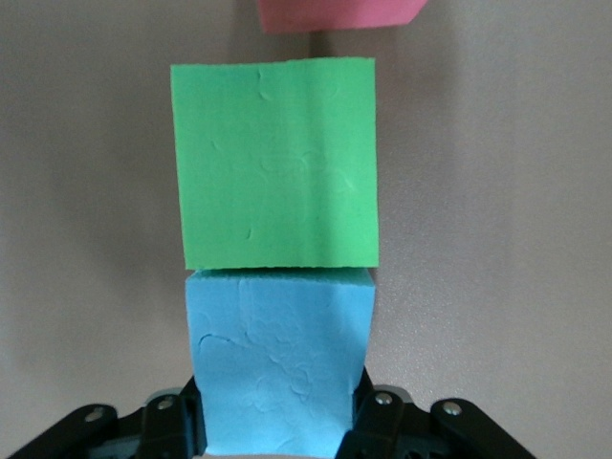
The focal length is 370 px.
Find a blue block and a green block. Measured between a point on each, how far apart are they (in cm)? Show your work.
Blue block: at (279, 335), depth: about 11.1 cm
Green block: at (277, 138), depth: about 10.5 cm
Offset in the image plane: about 5.8 cm
Depth offset = 11.1 - 10.5 = 0.6 cm
Total distance = sqrt(offset in the image plane^2 + depth offset^2) = sqrt(5.8^2 + 0.6^2) = 5.8 cm
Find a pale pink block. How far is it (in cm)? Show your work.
Location: (281, 16)
Edge pixels: (260, 16), (414, 16)
Size in pixels = 414 - 260 = 154 px
Real size: about 6.3 cm
Depth = focal length * real size / size in pixels = 370 * 6.3 / 154 = 15.1 cm
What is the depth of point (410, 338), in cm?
17.6
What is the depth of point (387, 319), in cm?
17.5
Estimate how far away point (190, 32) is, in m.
0.159
